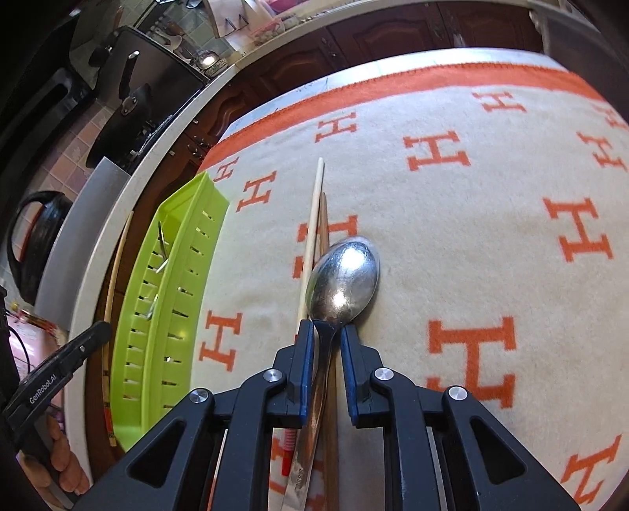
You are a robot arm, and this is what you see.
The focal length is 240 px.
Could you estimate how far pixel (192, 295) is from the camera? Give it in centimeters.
roughly 19.5 cm

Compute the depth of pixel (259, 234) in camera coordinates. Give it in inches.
roughly 7.9 in

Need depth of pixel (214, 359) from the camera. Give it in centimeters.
roughly 16.8 cm

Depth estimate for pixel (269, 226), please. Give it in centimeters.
roughly 19.9 cm

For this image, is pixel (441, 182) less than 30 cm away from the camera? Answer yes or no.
yes

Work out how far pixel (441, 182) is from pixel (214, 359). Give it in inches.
roughly 8.3 in

